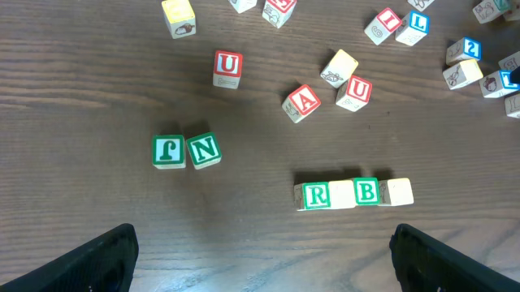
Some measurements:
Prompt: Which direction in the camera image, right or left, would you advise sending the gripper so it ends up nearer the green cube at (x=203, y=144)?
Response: left

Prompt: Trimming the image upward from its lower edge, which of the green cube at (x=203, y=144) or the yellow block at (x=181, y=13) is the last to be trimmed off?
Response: the yellow block

